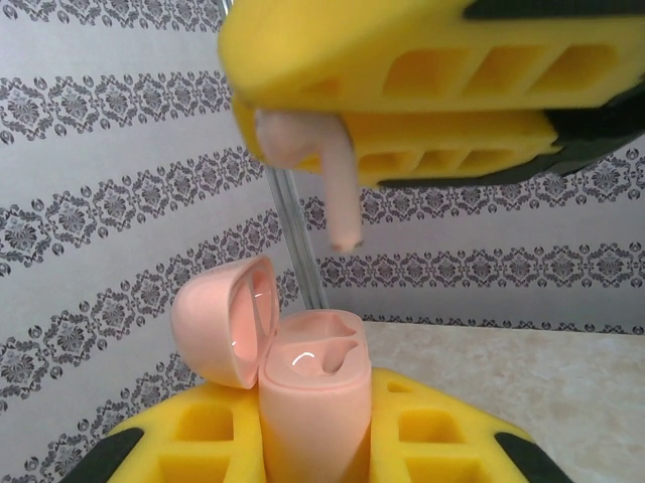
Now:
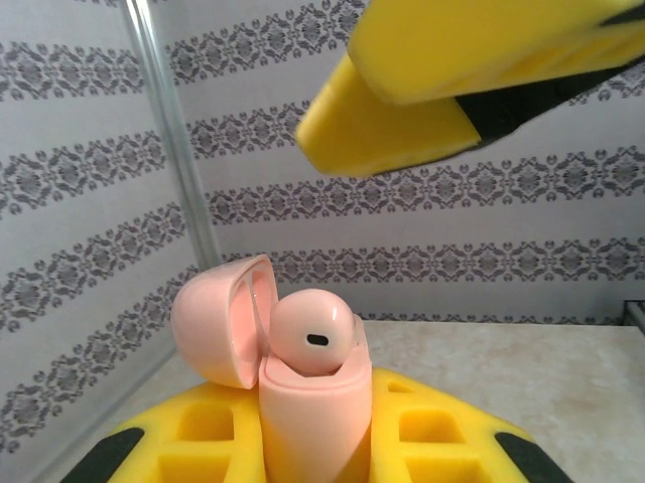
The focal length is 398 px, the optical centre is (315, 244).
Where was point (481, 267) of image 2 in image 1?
[600, 270]
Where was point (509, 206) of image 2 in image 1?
[636, 201]
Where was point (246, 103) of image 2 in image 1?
hidden
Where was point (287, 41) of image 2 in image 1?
hidden
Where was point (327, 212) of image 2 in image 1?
[422, 214]
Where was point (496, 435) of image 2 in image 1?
on the gripper
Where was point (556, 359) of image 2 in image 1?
out of view
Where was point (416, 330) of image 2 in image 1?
[523, 338]
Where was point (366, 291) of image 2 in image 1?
[465, 296]
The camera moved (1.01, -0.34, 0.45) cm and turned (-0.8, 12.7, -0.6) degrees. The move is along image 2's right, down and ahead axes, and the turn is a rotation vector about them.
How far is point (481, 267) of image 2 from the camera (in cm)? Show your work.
Match in image 1: (600, 270)
Lens distortion: small
With the camera's turn undone = (600, 270) rotated by (0.8, -12.7, 0.6) degrees = (483, 264)
Shift in y = 264 − 267 = -3 px, too small to triangulate
Depth by eye ≈ 65.6 cm
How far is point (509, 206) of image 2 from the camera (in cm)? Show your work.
Match in image 1: (636, 201)
Lens distortion: small
With the camera's turn undone = (636, 201) rotated by (0.8, -12.7, 0.6) degrees = (511, 204)
Shift in x = 511 − 509 = 2 px, too small to triangulate
Depth by eye ≈ 60.6 cm
